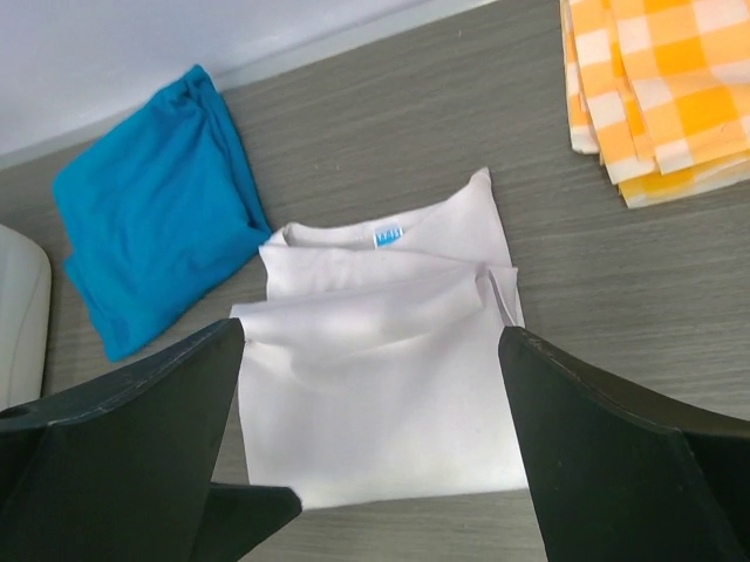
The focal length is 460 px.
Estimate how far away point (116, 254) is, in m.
0.431
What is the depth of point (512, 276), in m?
0.306
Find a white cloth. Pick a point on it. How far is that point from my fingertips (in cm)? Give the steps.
Where the fingertips would meet: at (368, 335), depth ≈ 14.9 cm
White cloth: at (373, 398), depth ≈ 30.9 cm
Forward = object depth − fingertip depth = 30.9 − 14.9 = 16.0 cm
Right of the fingertips ≈ 0.0 cm
Down from the fingertips ≈ 6.2 cm
Total distance = √(forward² + right² + down²) = √(16.0² + 0.0² + 6.2²) = 17.2 cm
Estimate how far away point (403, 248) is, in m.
0.349
